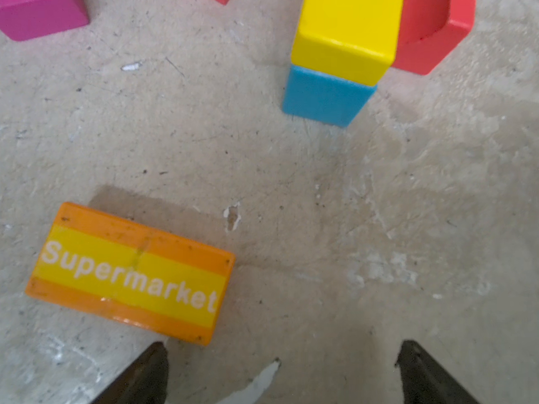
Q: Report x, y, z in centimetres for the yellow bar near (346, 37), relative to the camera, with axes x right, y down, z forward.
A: 1.8, -4.2, 7.7
